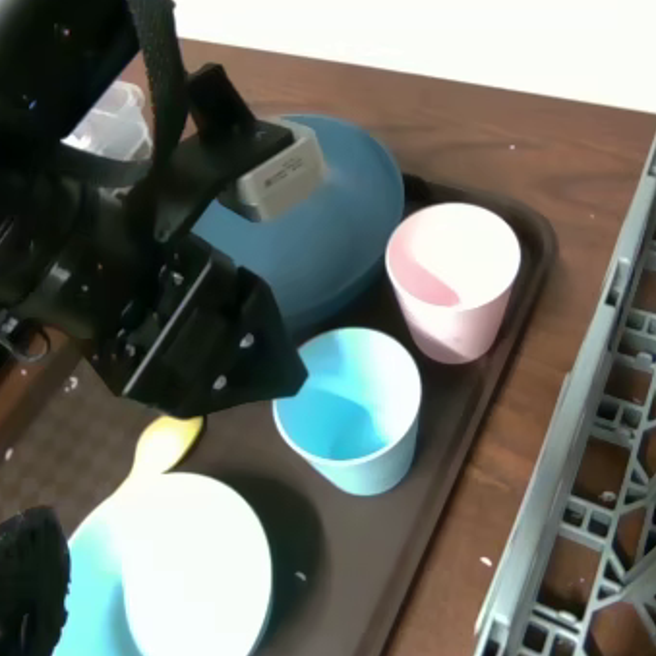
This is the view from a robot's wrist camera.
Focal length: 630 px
Suppose the cup gets bumped rightward in the photo. Does that move it toward the centre?
Answer:
no
Starting from the centre of the picture, which direction leads away from the cup, right or left?
Answer:
left
